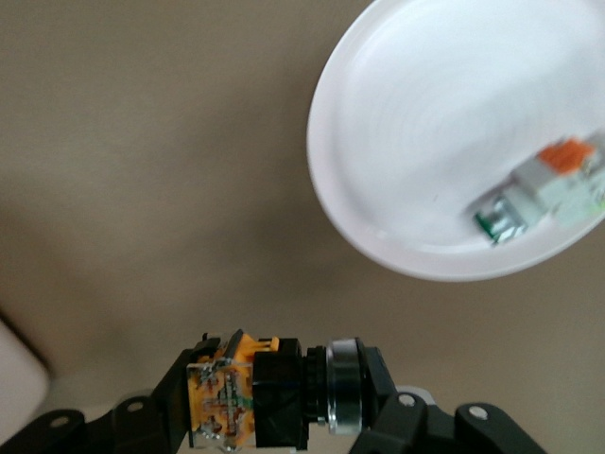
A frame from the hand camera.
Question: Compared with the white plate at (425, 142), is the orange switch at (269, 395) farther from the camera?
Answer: Nope.

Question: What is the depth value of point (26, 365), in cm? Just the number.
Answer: 37

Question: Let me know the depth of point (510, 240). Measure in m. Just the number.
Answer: 0.24

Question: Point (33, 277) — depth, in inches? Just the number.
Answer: 13

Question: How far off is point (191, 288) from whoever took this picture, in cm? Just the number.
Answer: 31

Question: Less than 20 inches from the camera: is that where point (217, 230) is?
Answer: Yep.

